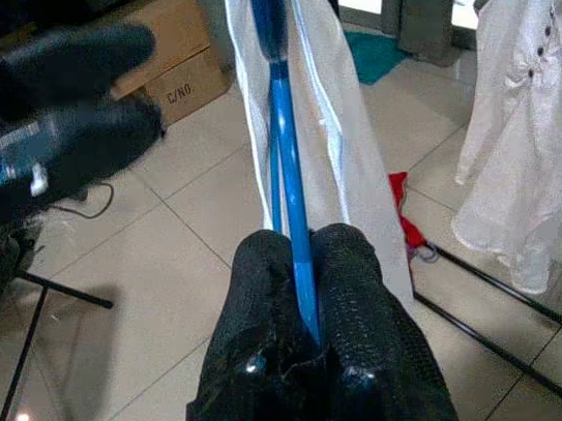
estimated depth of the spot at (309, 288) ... 2.8 in.
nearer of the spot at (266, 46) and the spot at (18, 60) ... The spot at (266, 46).
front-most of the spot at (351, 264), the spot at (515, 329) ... The spot at (351, 264).
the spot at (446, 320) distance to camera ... 35.7 in.
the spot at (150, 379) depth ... 37.7 in.
